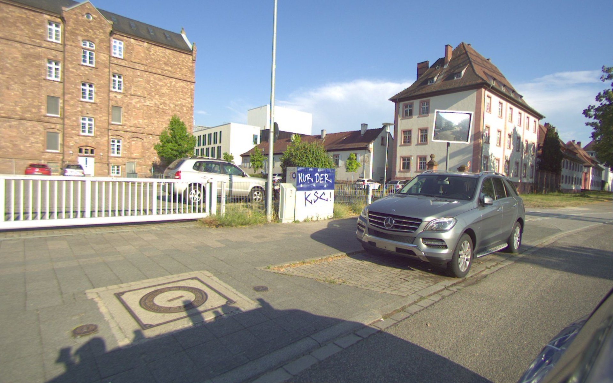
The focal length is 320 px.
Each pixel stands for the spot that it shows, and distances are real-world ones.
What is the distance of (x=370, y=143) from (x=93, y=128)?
34732 millimetres

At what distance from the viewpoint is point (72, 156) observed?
3555 cm

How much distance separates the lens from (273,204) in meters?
10.9

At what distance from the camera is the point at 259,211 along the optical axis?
9426mm

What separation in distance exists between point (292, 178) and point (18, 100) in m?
38.3

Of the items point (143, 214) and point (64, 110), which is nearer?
point (143, 214)

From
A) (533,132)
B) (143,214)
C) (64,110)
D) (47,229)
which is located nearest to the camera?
(47,229)

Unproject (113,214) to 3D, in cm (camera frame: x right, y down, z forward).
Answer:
(-506, 70, 849)

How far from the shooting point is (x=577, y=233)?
10034 millimetres

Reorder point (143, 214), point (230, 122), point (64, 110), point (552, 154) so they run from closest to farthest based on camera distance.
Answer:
point (143, 214) < point (64, 110) < point (552, 154) < point (230, 122)

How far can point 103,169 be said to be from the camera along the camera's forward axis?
123 ft

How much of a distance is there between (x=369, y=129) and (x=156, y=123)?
99.9 ft

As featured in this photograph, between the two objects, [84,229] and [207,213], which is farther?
[207,213]

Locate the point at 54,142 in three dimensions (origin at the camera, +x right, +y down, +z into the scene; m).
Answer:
(-27.51, -4.86, 35.21)

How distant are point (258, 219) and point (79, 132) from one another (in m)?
36.7

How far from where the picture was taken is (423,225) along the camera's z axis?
16.4 feet

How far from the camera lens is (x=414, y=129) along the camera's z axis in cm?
3979

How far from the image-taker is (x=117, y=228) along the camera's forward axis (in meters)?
7.20

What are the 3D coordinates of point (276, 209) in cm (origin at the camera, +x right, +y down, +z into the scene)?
(-80, 64, 991)

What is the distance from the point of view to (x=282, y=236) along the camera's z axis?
7.34 metres

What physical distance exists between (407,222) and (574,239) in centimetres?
710

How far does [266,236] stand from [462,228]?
4.05 metres
